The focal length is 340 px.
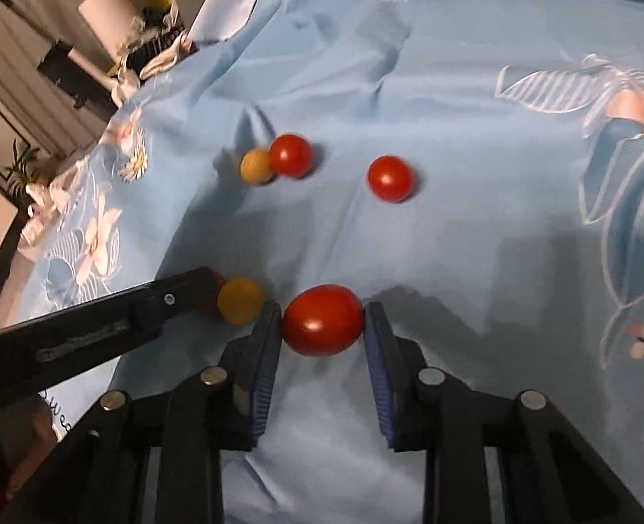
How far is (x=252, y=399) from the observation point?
0.076 meters

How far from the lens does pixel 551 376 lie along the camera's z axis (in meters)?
0.120

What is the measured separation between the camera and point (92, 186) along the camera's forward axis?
0.318 meters

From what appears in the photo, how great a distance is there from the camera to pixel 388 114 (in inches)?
8.56

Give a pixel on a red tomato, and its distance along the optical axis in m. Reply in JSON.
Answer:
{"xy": [322, 319], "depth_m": 0.116}

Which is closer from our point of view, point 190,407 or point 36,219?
point 190,407

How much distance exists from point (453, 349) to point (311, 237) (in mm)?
106

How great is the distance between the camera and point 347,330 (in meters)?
0.119

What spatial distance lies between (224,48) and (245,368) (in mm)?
431

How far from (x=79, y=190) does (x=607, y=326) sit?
0.539m

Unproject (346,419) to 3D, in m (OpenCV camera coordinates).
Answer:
(0.011, 0.074, 0.147)

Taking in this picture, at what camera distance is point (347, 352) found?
16.4 cm

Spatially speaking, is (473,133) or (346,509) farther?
(473,133)

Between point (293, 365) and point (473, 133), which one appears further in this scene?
point (473, 133)

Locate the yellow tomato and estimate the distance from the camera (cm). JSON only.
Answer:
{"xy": [241, 301], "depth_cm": 17.9}

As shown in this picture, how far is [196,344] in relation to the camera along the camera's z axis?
0.193 metres

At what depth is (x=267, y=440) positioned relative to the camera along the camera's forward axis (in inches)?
5.98

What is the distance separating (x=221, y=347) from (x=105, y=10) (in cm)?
112.9

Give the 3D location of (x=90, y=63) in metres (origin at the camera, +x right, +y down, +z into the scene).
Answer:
(-0.898, -0.724, 0.913)
